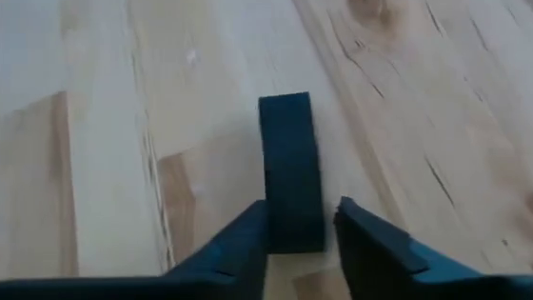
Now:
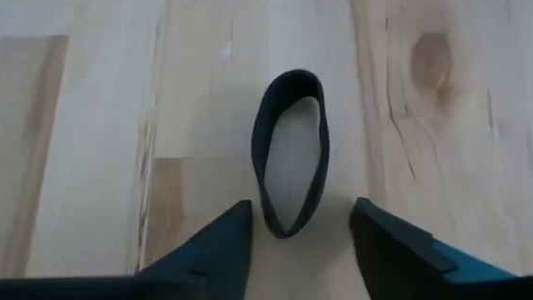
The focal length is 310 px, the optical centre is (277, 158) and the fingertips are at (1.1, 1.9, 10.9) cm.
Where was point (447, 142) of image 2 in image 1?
[403, 56]
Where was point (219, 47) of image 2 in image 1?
[185, 53]
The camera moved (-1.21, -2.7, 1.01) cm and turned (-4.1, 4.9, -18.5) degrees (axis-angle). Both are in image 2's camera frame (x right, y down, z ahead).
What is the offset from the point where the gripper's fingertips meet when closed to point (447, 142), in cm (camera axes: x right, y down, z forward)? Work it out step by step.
Same point in image 1: (403, 56)
Lens distortion: small
Corrected for the turn = (403, 56) rotated by (4.1, -4.9, 18.5) degrees = (404, 76)
Disparity in y = 76 - 142 = -66 px
Pixels from centre = 76 - 158 = -82 px
Depth = (focal length * move down - pixels from centre * move ahead) / disparity = (310 * (-2.7) - (-82) * 1.01) / (-66) = (-837 - (-82.82)) / (-66) = -754.18 / (-66) = 11.4 cm
Right of the camera = (x - centre x) * depth / focal length = (447 - 277) * 11.4 / 310 = 6.3 cm
Down from the camera = (y - centre y) * depth / focal length = (142 - 158) * 11.4 / 310 = -0.6 cm
Offset = (right, down, depth) - fingertips = (6.3, -0.6, 11.4) - (1.1, 1.9, 10.9) = (5.2, -2.5, 0.5) cm
If I closed now, would that point be between the fingertips? no
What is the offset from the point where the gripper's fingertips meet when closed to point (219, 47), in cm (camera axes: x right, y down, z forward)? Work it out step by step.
Same point in image 1: (185, 53)
Lens distortion: small
Corrected for the turn = (185, 53) rotated by (4.1, -4.9, 18.5) degrees = (197, -5)
Disparity in y = -5 - 47 = -52 px
Pixels from centre = -5 - 158 = -163 px
Depth = (focal length * move down - pixels from centre * move ahead) / disparity = (310 * (-2.7) - (-163) * 1.01) / (-52) = (-837 - (-164.63)) / (-52) = -672.37 / (-52) = 12.9 cm
Right of the camera = (x - centre x) * depth / focal length = (219 - 277) * 12.9 / 310 = -2.4 cm
Down from the camera = (y - centre y) * depth / focal length = (47 - 158) * 12.9 / 310 = -4.6 cm
Offset = (right, down, depth) - fingertips = (-2.4, -4.6, 12.9) - (1.1, 1.9, 10.9) = (-3.5, -6.5, 2.0) cm
If I closed now, would that point be between the fingertips? no
